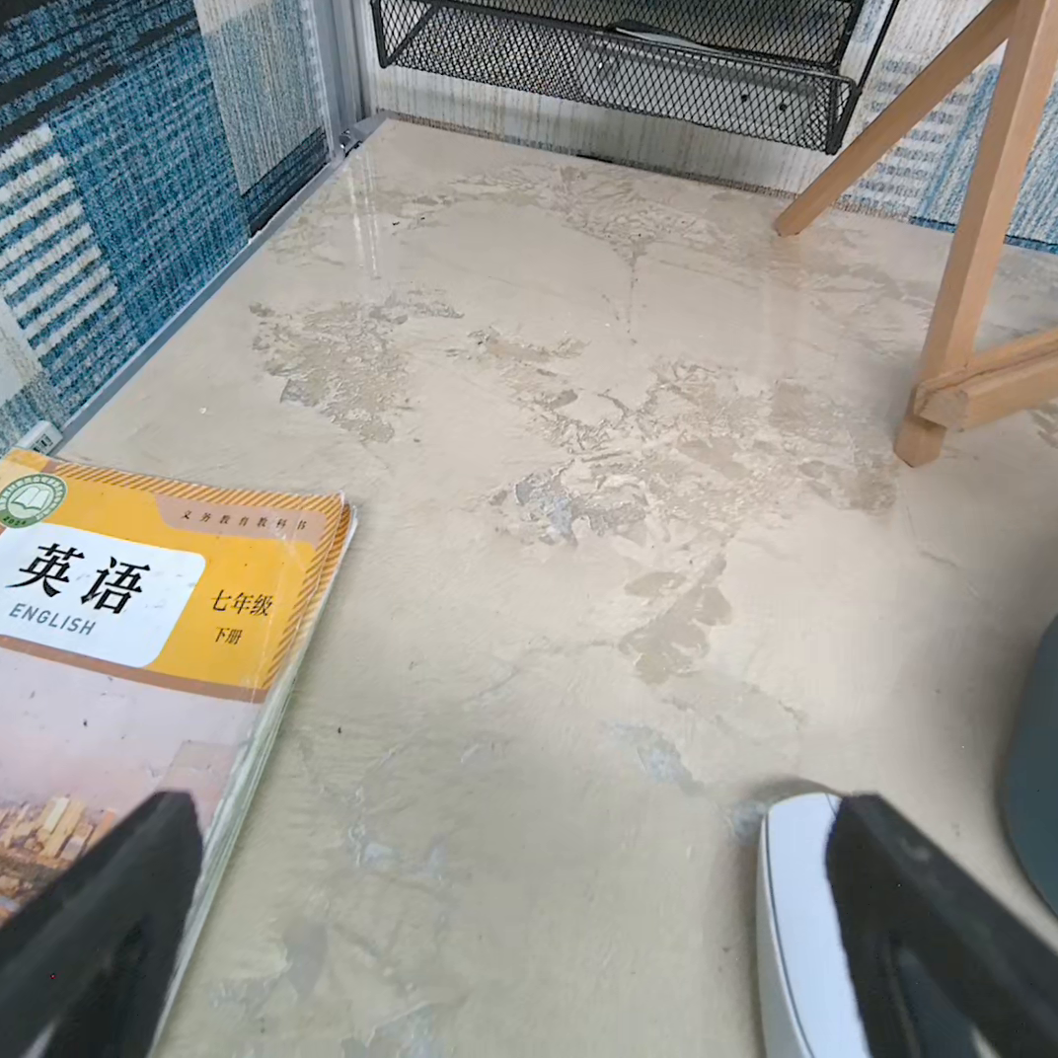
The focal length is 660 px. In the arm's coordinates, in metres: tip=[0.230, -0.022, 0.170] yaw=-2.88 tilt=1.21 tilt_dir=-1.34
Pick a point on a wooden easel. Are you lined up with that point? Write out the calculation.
Wooden easel: pixel (970, 389)
Going straight down, the gripper lands at: (485, 974)
Gap right in the image ≈ 0.217 m
Gap up in the image ≈ 0.201 m
Image right, in the arm's axes = (cos(yaw), sin(yaw)) = (cos(-2.88), sin(-2.88)) = (-0.966, -0.259)
Image up, in the arm's axes = (-sin(yaw), cos(yaw)) = (0.259, -0.966)
Move = gap right × image right + gap up × image up = 0.217 × (-0.966, -0.259) + 0.201 × (0.259, -0.966) = (-0.158, -0.250) m
Goal = tip + move = (0.230, -0.022) + (-0.158, -0.250) = (0.072, -0.272) m
Distance to move = √((-0.158)² + (-0.250)²) = 0.296 m
Lined up (within 0.02 m)? 0.296 ≥ 0.02, so no
